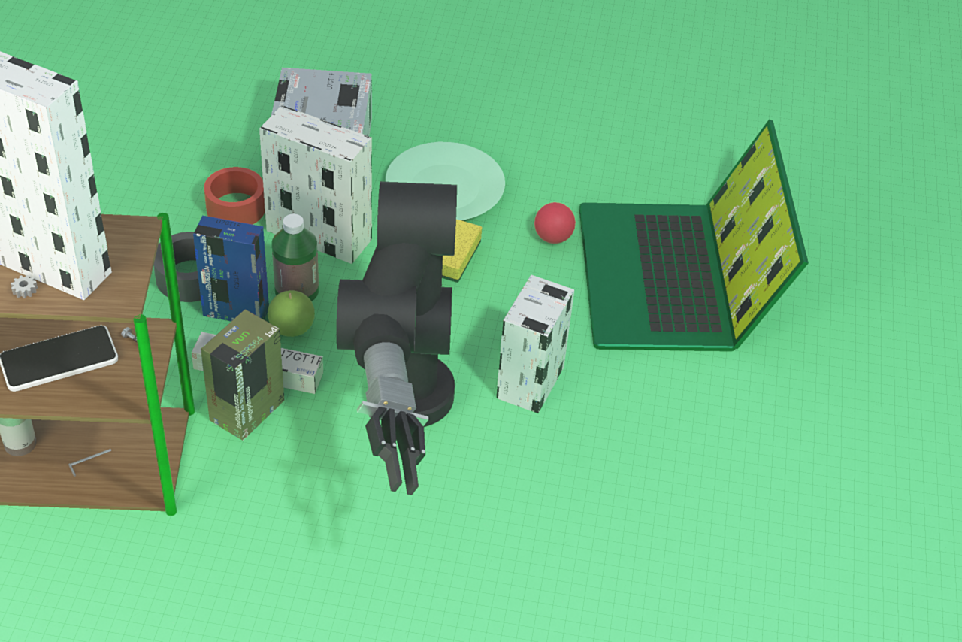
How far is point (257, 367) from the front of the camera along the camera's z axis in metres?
2.092

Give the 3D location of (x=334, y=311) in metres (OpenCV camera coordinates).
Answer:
(-0.227, -0.015, 2.338)

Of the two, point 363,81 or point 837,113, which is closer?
point 363,81

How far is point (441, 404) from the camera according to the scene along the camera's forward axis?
2176mm

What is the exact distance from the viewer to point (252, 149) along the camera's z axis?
259.0cm

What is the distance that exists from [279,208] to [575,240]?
48.3 centimetres

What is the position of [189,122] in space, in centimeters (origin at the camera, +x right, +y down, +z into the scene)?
(-50.6, -34.4, 263.0)

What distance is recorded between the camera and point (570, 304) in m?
2.166

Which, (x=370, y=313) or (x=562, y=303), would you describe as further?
(x=562, y=303)

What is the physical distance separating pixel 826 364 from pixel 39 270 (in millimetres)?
1178

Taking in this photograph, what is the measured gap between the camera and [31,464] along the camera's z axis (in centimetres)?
209.7

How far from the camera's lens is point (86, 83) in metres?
2.690

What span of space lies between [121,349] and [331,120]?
66.1 cm

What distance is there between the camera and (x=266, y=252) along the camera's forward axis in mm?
2419

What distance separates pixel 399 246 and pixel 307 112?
0.612m

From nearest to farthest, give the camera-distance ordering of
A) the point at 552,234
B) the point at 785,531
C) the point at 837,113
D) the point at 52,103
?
the point at 52,103, the point at 785,531, the point at 552,234, the point at 837,113

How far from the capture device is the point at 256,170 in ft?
8.380
